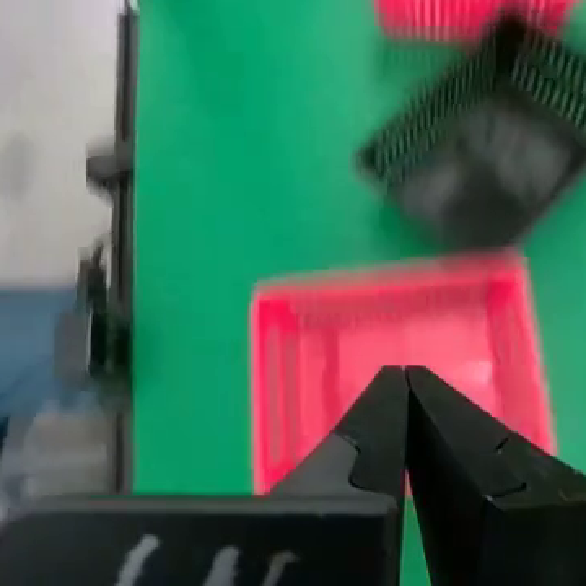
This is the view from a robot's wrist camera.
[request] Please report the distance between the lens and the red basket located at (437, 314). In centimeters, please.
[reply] approx. 33.1 cm
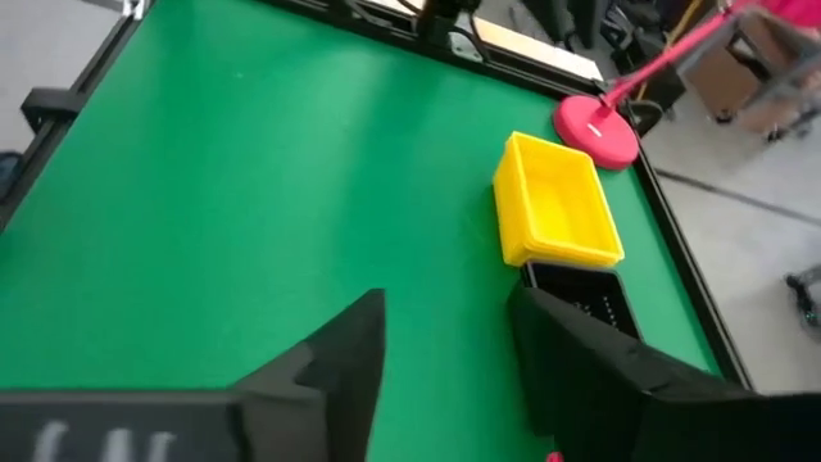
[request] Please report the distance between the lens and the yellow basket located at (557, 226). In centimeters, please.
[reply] approx. 49.2 cm
